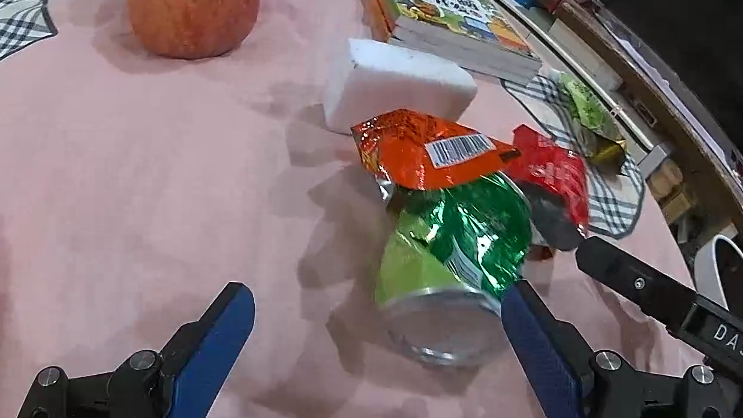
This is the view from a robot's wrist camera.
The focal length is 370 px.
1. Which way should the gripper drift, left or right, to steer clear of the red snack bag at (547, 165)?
left
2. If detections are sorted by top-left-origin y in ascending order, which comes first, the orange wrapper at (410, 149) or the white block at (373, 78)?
the white block
